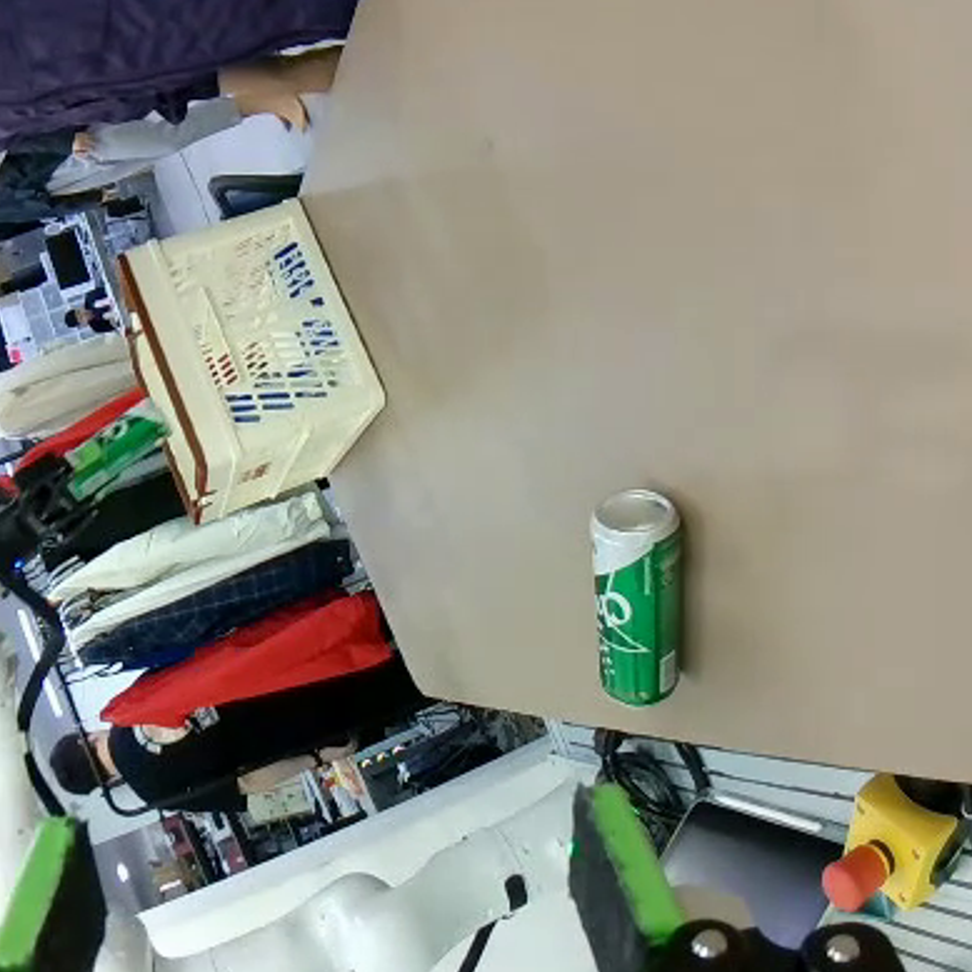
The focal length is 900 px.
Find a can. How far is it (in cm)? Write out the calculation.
Pixel: (635, 525)
Endpoints: (595, 598), (680, 598)
Size in pixels = 680 - 595 = 85 px
True size ≈ 5.1 cm
Depth = focal length * true size / size in pixels = 900 * 5.1 / 85 = 54.0 cm
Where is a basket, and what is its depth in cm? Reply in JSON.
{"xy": [251, 363], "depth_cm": 88.0}
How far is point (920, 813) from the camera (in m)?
0.495
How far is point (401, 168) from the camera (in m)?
0.659
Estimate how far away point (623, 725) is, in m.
0.675
